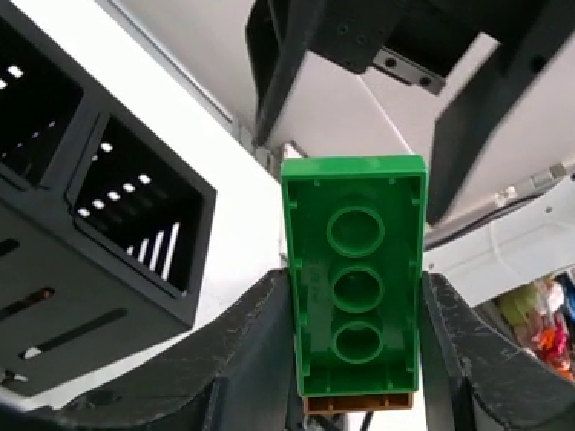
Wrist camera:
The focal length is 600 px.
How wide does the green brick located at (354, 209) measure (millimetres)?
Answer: Edge to edge, the green brick located at (354, 209) spans 30mm.
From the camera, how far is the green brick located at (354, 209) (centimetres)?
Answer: From the viewpoint of this photo, the green brick located at (354, 209) is 12.9cm away.
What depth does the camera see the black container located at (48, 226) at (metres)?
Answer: The camera sees the black container located at (48, 226) at a depth of 0.254m.
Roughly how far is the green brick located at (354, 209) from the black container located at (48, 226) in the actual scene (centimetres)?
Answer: Between the green brick located at (354, 209) and the black container located at (48, 226), the distance is 18.5cm.
